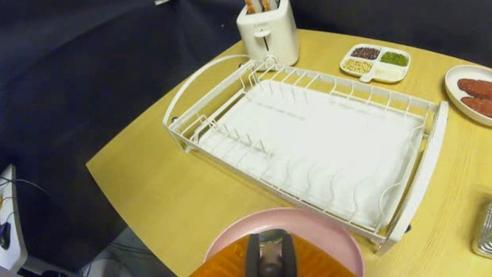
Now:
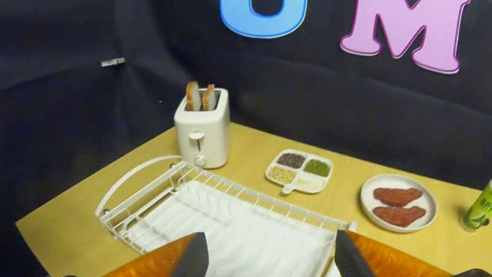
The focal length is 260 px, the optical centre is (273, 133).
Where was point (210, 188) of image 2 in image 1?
[284, 84]
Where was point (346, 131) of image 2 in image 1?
[419, 30]
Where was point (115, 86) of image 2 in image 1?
[173, 20]
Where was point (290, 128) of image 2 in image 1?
[359, 28]
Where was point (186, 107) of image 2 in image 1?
[247, 12]
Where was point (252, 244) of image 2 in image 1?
[335, 136]
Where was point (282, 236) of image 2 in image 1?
[366, 127]
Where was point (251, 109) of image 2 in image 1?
[314, 15]
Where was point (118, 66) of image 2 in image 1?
[172, 1]
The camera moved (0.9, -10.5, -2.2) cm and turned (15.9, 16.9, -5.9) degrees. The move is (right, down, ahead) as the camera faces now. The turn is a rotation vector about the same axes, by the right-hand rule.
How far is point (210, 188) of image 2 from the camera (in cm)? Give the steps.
Match in image 1: (284, 84)
Lens distortion: too large to triangulate
Estimated depth: about 56.4 cm
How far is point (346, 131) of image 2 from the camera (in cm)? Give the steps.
Match in image 1: (419, 30)
Lens distortion: too large to triangulate
Estimated depth: about 78.6 cm
